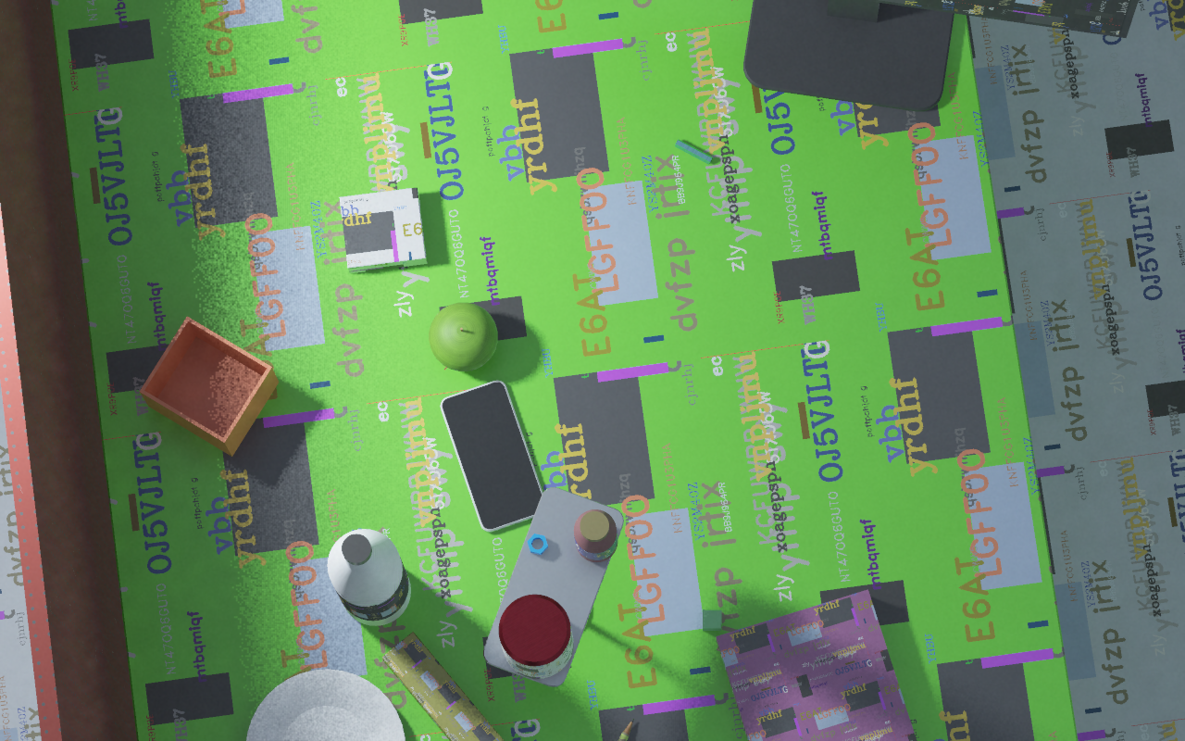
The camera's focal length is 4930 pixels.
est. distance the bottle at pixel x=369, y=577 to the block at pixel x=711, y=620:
41 centimeters
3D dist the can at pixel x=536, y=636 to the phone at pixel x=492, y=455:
35 centimeters
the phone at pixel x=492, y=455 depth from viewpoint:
532 centimeters
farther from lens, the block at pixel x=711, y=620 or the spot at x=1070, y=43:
the spot at x=1070, y=43
